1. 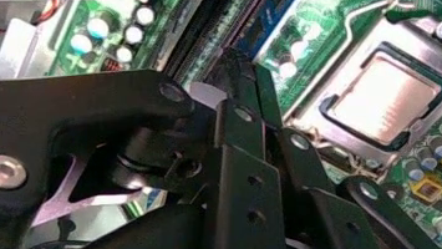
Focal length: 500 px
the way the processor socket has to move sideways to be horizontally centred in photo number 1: left.
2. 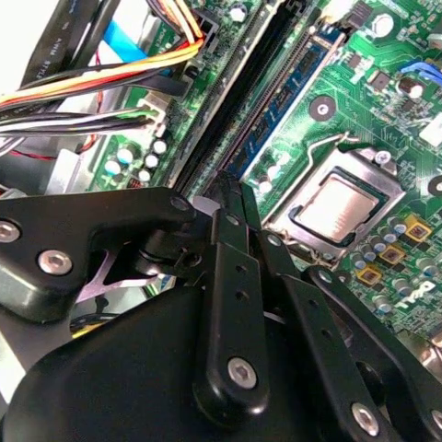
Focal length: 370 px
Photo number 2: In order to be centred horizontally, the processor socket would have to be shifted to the left.
